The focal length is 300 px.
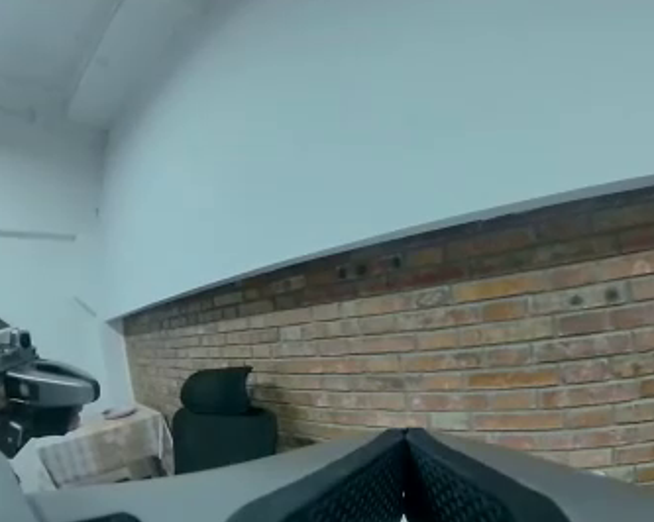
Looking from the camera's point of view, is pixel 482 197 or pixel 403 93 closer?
pixel 482 197

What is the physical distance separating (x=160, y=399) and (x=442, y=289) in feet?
6.819

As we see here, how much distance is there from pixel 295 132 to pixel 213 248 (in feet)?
1.775

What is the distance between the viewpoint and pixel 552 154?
1.522ft

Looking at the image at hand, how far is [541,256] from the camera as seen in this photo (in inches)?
22.84

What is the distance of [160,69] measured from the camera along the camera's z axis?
1851 millimetres

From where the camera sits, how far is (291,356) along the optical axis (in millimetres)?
1077

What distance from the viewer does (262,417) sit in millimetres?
949

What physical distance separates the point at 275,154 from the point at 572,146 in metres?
0.834

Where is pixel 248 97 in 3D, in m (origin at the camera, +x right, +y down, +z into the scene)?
(-0.320, -0.624, 1.101)

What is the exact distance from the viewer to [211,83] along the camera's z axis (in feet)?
4.306

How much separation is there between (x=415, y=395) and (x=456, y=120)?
730 millimetres

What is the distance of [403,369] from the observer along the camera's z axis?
791 mm

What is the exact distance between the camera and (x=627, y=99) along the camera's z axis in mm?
363

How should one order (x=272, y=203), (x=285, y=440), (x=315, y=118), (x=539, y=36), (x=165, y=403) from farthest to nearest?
(x=165, y=403) > (x=285, y=440) > (x=272, y=203) > (x=315, y=118) > (x=539, y=36)

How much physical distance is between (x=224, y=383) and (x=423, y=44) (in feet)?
4.030

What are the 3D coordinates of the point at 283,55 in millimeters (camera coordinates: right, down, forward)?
(-186, -740, 1000)

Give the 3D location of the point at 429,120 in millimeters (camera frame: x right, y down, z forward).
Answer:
(227, -338, 641)

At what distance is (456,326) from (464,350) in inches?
2.60

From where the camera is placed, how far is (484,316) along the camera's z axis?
65.9cm

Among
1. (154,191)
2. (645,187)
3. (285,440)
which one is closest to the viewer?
(645,187)

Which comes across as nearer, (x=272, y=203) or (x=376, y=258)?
(x=376, y=258)

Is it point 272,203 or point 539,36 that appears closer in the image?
point 539,36
